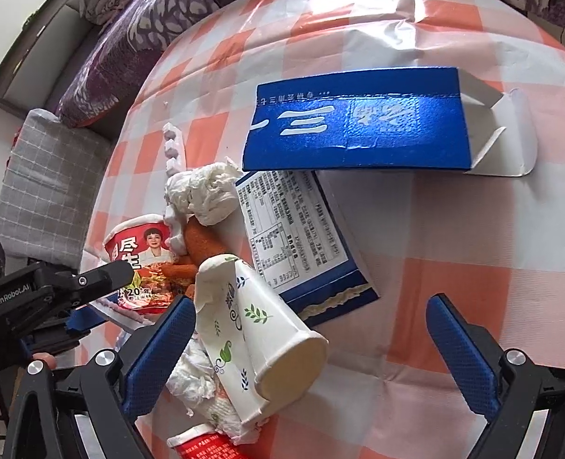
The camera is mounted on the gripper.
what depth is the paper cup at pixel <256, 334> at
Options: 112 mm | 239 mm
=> 112 mm
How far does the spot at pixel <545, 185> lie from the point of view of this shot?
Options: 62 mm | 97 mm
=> 97 mm
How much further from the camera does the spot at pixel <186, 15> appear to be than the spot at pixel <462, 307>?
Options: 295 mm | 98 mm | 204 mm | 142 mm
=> 295 mm
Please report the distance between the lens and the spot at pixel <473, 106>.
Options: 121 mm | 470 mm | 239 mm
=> 121 mm
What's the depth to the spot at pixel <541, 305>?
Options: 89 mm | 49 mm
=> 89 mm
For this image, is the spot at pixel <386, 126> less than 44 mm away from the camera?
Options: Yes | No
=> No
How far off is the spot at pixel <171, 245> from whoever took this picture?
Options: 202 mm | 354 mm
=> 202 mm
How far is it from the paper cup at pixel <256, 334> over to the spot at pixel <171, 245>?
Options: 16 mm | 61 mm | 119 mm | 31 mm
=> 119 mm
